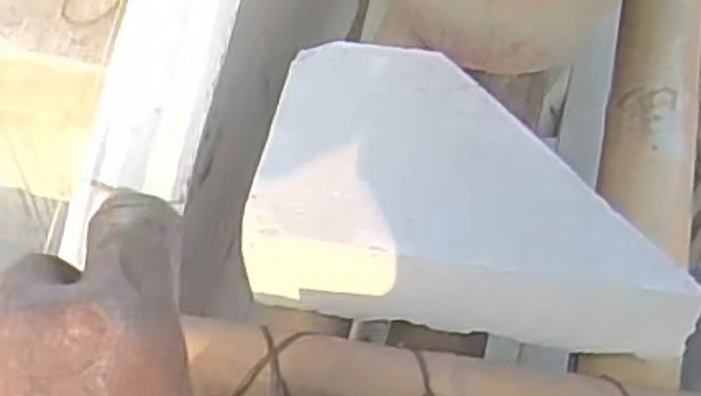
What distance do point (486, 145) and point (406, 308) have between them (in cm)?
13.7

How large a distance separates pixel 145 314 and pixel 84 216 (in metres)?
0.62

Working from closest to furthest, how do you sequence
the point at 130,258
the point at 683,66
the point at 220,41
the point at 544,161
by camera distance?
the point at 130,258 < the point at 544,161 < the point at 220,41 < the point at 683,66

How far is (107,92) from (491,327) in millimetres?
392

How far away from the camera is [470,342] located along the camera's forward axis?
2.340 feet

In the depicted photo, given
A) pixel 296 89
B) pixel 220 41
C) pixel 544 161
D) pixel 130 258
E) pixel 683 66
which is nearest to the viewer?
pixel 130 258

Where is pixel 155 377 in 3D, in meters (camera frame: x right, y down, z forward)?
(-0.041, 0.037, 0.191)

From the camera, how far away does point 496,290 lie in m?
0.68

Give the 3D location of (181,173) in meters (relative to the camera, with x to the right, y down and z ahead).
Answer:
(-0.147, -0.021, 0.797)

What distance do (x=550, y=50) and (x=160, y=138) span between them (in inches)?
14.70

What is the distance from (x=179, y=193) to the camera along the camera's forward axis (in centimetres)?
79.4

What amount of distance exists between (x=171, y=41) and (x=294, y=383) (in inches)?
13.12

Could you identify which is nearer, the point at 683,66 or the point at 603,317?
the point at 603,317

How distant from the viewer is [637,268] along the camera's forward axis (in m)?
0.62

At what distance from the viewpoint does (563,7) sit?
0.79 m

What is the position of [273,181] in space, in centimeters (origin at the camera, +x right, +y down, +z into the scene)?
(-5.6, -1.2, 66.4)

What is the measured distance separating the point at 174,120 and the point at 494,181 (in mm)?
296

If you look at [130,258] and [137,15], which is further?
[137,15]

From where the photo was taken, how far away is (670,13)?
2.930 ft

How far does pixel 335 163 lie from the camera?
2.211ft

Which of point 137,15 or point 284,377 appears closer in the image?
point 284,377

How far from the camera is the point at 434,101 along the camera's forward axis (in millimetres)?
713

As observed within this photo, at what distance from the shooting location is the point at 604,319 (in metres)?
0.65
